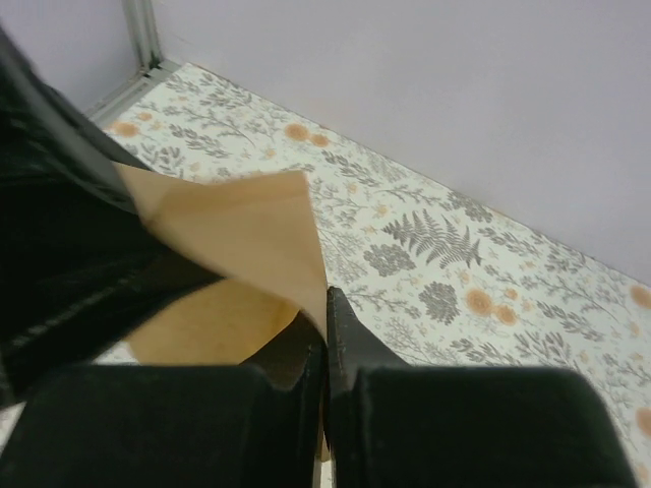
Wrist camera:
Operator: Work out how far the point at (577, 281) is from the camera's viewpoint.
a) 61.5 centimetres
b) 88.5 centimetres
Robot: a)
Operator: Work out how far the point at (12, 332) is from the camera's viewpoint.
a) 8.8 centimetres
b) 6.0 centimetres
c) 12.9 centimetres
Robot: a)
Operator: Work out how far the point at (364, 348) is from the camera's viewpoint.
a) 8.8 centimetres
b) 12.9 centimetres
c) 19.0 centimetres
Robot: a)
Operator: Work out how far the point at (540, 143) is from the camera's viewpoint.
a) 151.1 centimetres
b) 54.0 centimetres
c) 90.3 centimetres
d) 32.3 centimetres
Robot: b)
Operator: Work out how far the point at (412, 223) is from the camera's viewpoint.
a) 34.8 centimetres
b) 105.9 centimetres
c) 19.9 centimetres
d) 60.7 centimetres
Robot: d)
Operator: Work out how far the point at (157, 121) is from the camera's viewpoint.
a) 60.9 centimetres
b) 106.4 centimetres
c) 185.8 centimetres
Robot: a)
